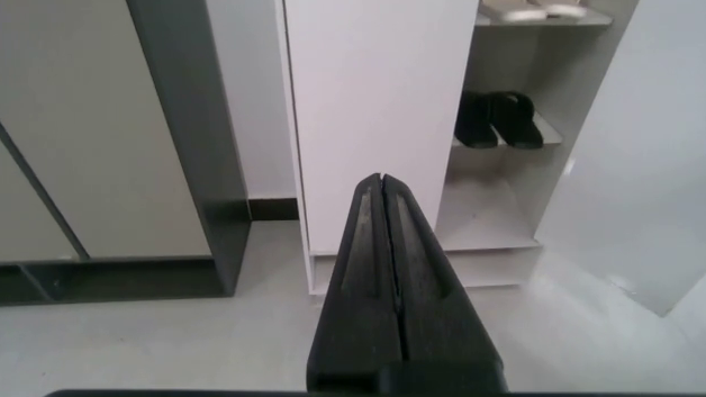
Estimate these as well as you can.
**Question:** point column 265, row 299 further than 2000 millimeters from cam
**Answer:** no

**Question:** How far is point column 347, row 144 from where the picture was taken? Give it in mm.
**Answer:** 545 millimeters

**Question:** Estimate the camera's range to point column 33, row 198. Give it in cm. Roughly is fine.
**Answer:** 58 centimeters

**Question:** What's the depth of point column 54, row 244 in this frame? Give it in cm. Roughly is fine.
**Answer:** 64 centimeters

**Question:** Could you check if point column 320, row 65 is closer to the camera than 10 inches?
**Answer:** no

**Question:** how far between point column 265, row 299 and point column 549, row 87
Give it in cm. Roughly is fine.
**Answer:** 68 centimeters

